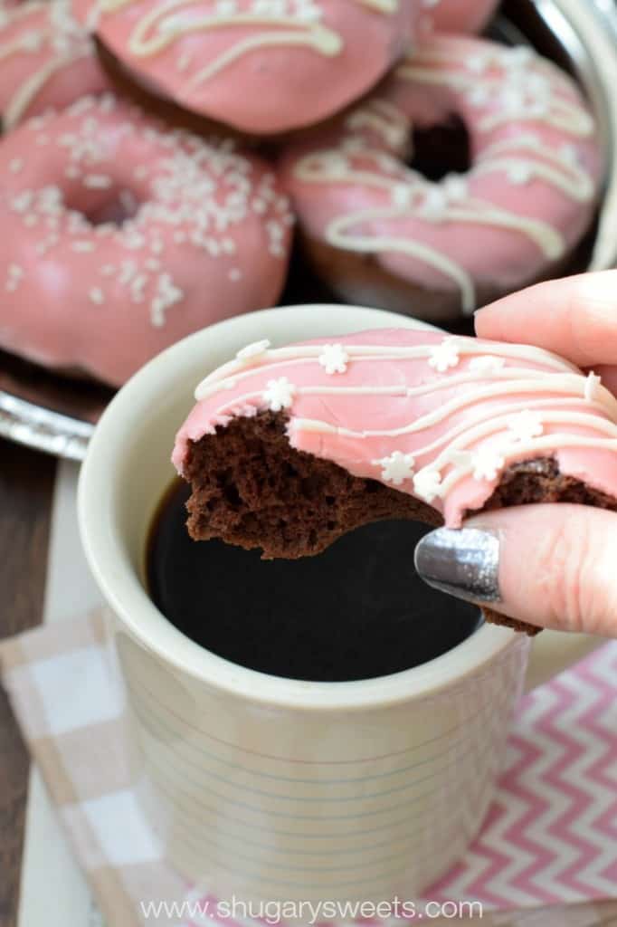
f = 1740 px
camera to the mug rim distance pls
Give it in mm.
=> 300mm
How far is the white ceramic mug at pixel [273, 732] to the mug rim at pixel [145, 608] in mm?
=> 31mm
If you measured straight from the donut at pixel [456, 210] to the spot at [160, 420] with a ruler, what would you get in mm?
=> 150mm
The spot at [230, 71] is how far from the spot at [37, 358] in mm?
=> 86mm
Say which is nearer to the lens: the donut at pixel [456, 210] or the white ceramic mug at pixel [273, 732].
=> the white ceramic mug
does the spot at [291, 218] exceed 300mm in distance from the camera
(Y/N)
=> Y
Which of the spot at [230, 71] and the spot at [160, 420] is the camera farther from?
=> the spot at [230, 71]
